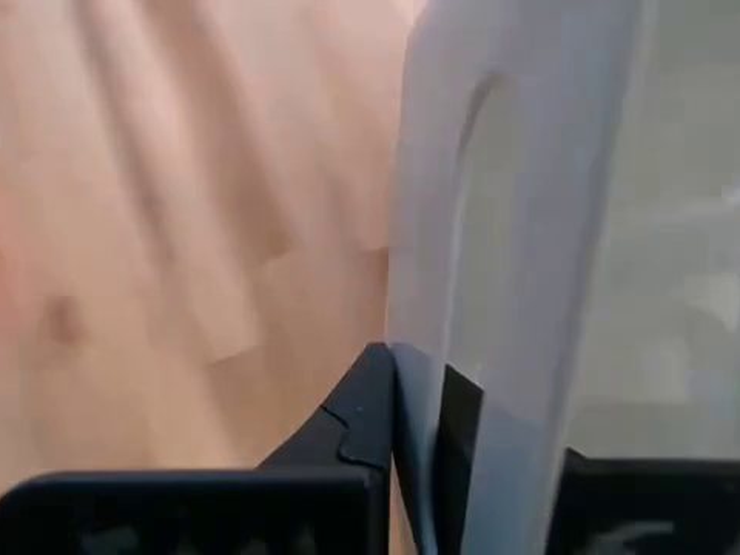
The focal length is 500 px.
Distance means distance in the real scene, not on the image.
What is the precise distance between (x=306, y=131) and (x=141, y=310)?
0.16 meters

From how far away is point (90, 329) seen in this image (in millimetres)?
299

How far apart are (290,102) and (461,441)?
319mm

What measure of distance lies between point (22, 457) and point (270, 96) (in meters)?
0.28

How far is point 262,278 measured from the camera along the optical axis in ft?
1.06

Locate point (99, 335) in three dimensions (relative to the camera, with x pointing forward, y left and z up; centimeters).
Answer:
(30.0, 16.7, -3.6)

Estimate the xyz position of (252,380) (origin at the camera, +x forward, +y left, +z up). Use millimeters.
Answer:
(311, 74, -64)

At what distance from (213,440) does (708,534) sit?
302mm

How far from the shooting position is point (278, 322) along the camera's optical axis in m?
0.32

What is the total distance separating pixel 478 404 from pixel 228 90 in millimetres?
322

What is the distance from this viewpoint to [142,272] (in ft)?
1.02

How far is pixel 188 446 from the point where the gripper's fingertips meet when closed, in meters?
0.24

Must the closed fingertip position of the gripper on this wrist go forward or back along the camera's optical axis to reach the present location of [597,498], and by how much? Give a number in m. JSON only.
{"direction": "back", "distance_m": 0.071}

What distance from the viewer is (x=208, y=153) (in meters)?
0.33

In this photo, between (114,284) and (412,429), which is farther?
(114,284)

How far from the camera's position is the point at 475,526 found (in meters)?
0.06

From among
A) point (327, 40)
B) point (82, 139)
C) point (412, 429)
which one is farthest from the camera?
point (327, 40)

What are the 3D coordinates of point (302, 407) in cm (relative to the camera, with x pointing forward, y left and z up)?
(31.3, 4.3, -8.2)

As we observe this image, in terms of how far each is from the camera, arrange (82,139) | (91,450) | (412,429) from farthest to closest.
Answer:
(82,139)
(91,450)
(412,429)

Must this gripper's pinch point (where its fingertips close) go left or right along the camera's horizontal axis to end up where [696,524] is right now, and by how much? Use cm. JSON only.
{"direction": "right", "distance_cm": 1.8}

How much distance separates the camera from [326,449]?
2.44 inches

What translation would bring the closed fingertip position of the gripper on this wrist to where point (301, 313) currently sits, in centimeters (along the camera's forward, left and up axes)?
(21.3, 5.0, -0.4)

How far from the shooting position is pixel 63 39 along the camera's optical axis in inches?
12.80

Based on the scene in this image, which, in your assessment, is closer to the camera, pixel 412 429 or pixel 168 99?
pixel 412 429

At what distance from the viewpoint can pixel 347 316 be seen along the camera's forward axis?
327 mm

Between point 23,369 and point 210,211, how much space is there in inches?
5.80
